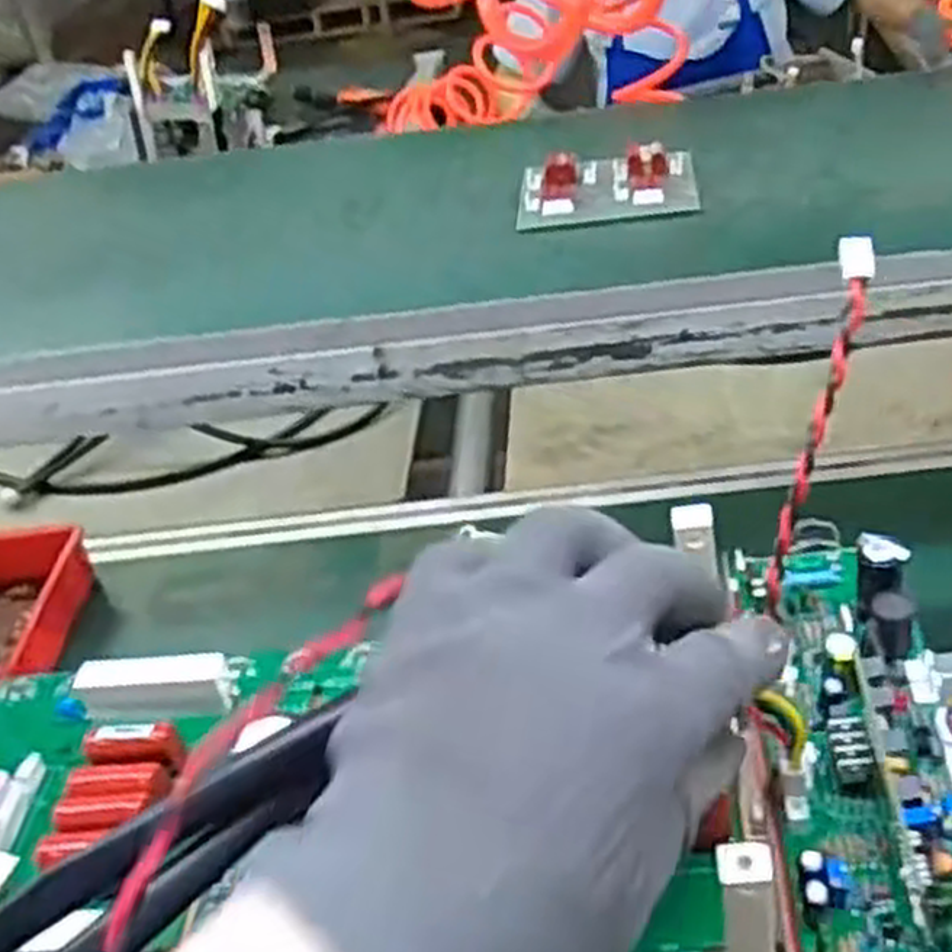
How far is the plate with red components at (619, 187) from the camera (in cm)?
76.5
